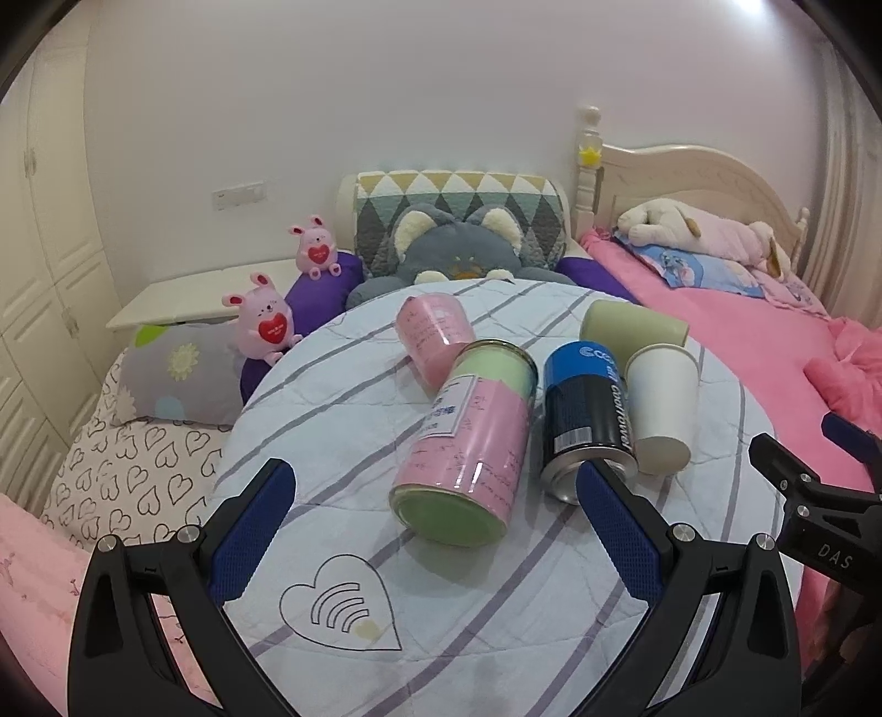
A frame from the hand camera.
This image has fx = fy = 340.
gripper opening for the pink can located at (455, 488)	6.1 centimetres
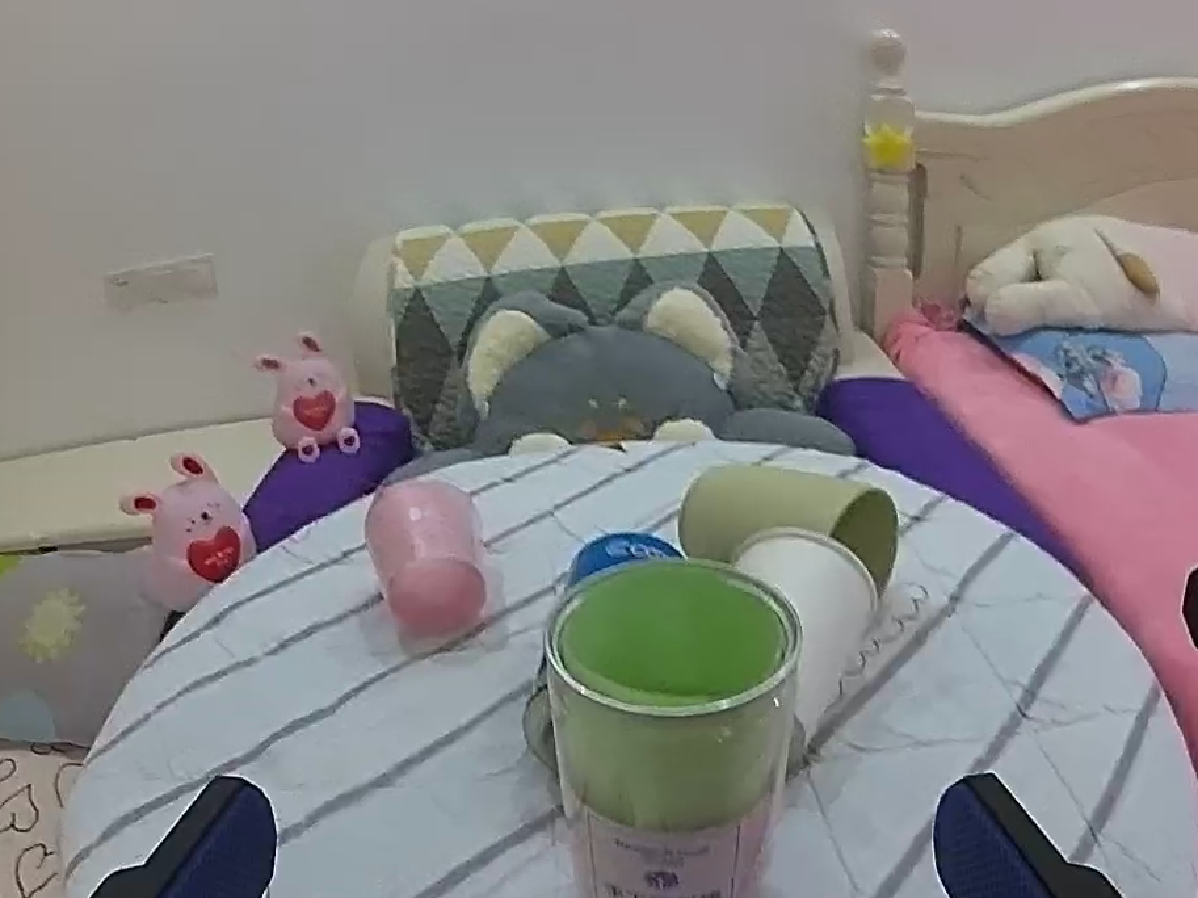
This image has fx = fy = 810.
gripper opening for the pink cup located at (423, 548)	5.8 centimetres
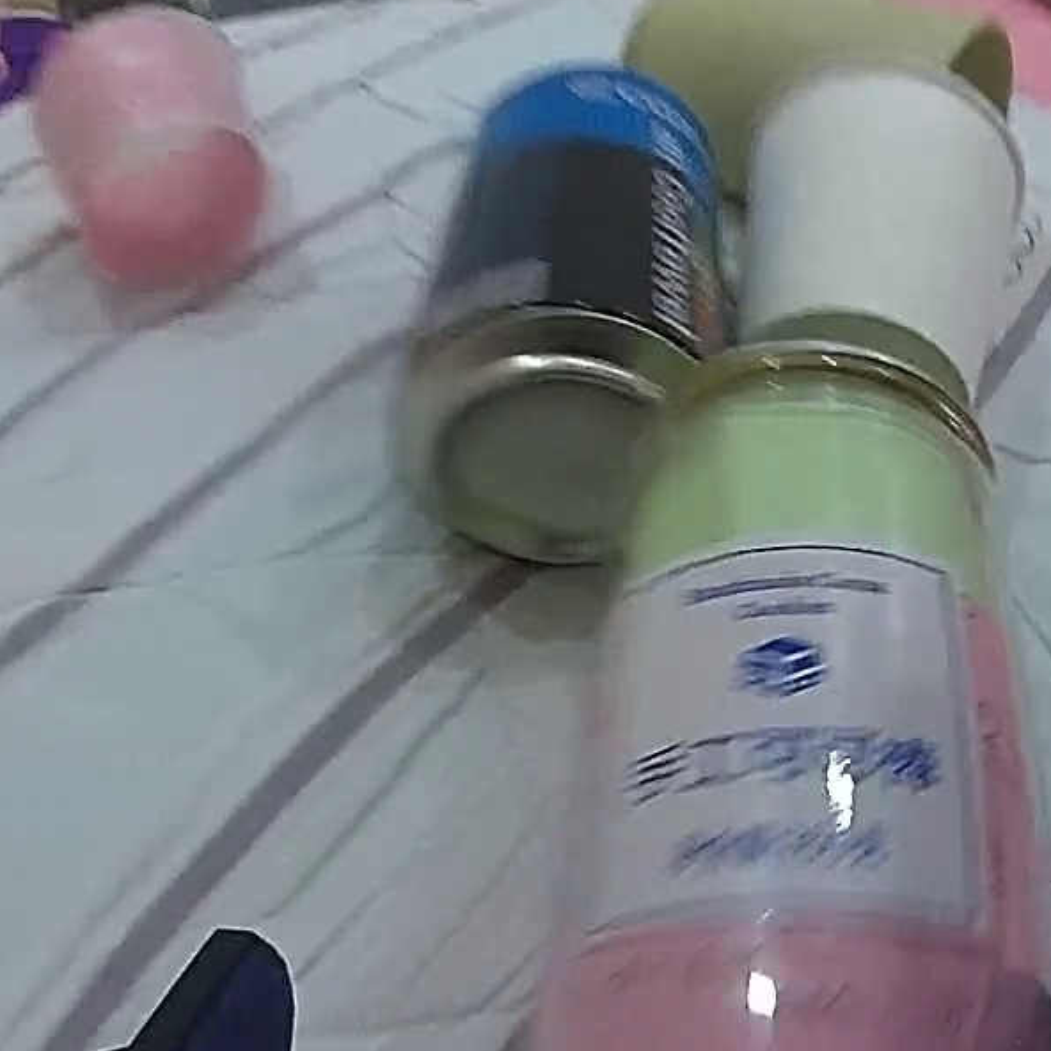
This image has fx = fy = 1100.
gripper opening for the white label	4.5 centimetres
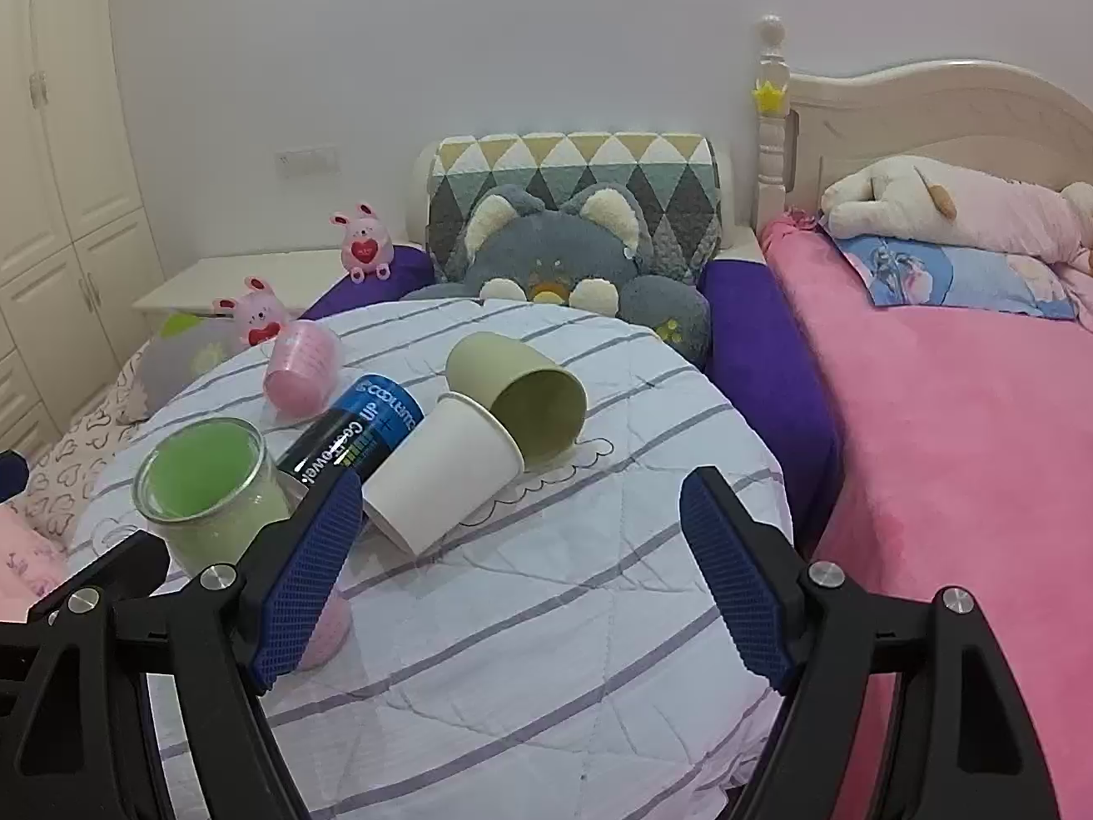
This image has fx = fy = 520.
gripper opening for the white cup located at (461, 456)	5.9 centimetres
